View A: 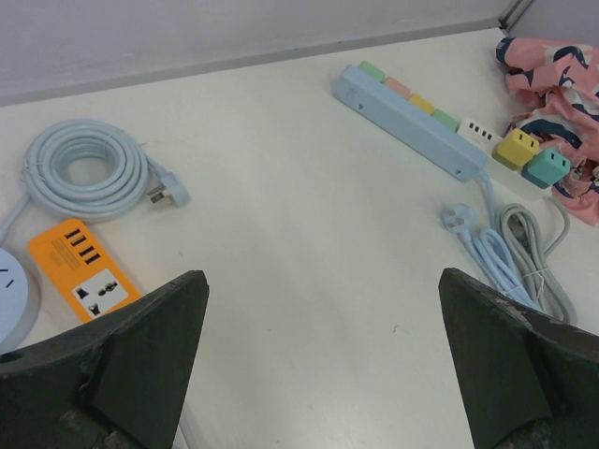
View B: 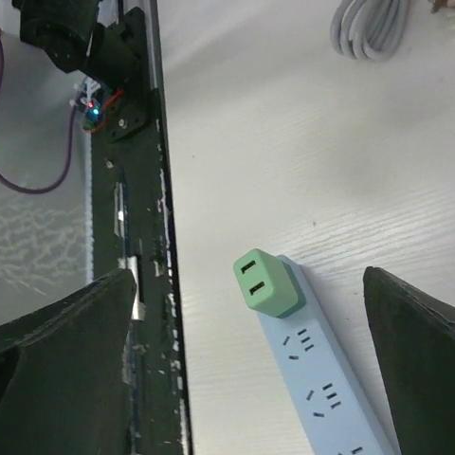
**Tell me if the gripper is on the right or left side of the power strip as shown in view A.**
Right

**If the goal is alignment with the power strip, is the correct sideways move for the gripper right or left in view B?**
Right

